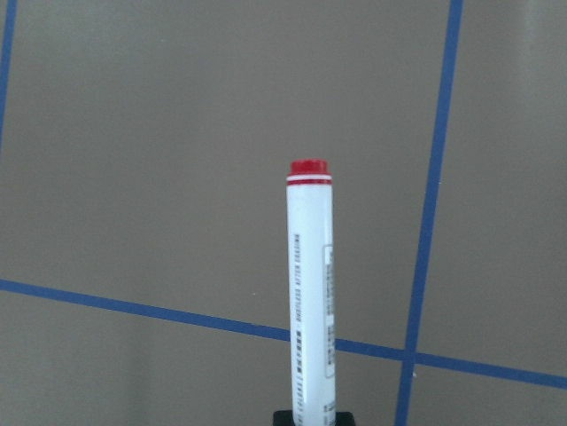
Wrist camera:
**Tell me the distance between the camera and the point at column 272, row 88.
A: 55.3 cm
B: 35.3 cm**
B: 35.3 cm

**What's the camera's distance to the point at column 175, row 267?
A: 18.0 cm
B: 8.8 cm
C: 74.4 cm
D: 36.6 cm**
D: 36.6 cm

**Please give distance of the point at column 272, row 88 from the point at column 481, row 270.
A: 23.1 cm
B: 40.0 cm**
A: 23.1 cm

